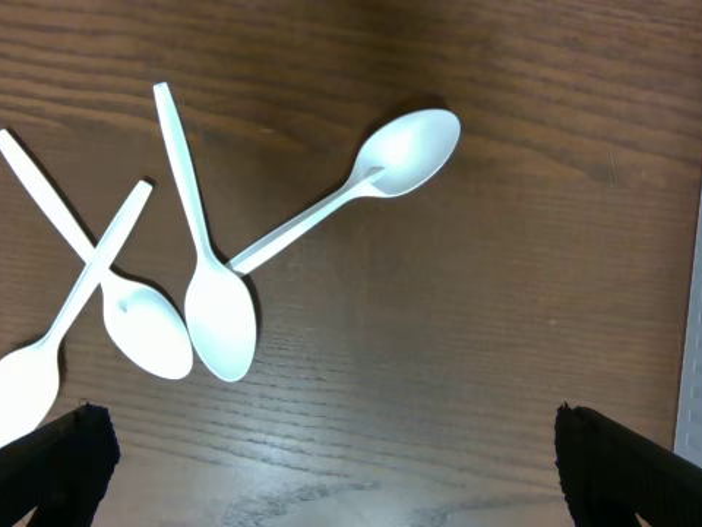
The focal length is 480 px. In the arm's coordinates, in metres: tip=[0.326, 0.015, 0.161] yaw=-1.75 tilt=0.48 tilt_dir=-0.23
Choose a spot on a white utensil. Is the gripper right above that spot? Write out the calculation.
White utensil: pixel (15, 395)
Going straight down, the gripper lands at: (320, 331)
Offset right in the picture ≈ -0.166 m
Offset up in the picture ≈ -0.036 m
Picture right, in the arm's axes = (cos(yaw), sin(yaw)) = (cos(-1.75), sin(-1.75)) = (-0.178, -0.984)
Picture up, in the arm's axes = (-sin(yaw), cos(yaw)) = (0.984, -0.178)
Move = offset right * picture right + offset up * picture up = -0.166 * (-0.178, -0.984) + (-0.036) * (0.984, -0.178) = (-0.006, 0.170) m
Target = tip + move = (0.326, 0.015) + (-0.006, 0.170) = (0.320, 0.185) m
Distance to move = sqrt((-0.006)^2 + 0.170^2) = 0.170 m
Lined up (within 0.02 m)? 0.170 >= 0.02, so no
